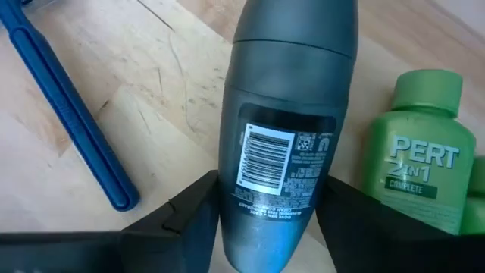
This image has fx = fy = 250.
**Seen through the front of a slide of this image, which side holds the blue razor at <72, 114>, left or right?**
left

**If this photo were turned upside down, would the blue razor at <72, 114> show up to the left or right of the dark grey roll-on bottle at <284, 144>?**
right

